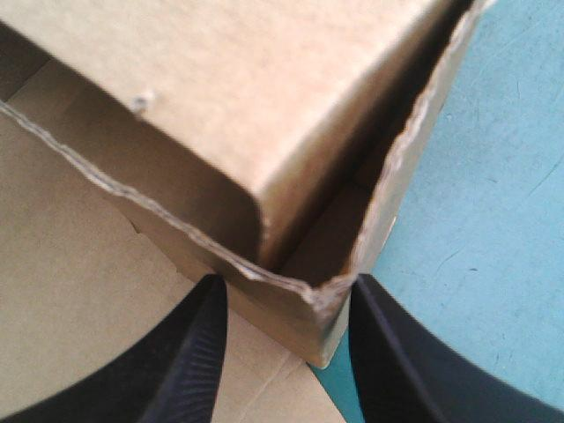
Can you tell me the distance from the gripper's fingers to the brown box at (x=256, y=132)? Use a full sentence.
Right now, the brown box at (x=256, y=132) is 6.5 centimeters from the gripper tips.
